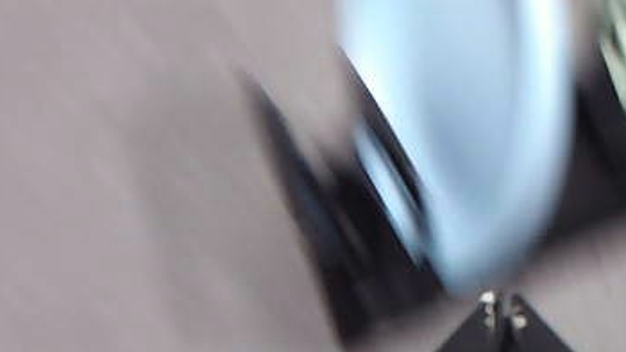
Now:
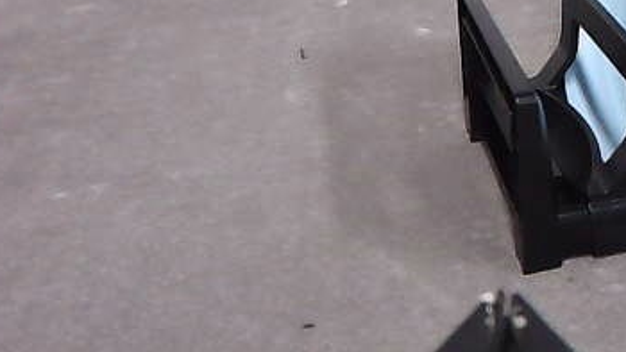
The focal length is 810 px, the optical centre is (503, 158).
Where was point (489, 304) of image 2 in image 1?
on the gripper
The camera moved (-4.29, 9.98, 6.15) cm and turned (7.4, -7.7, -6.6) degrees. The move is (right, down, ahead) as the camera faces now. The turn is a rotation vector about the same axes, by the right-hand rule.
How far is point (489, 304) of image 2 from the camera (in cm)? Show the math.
Match in image 1: it moves with the camera, so can't triangulate
Depth ≈ 12.5 cm
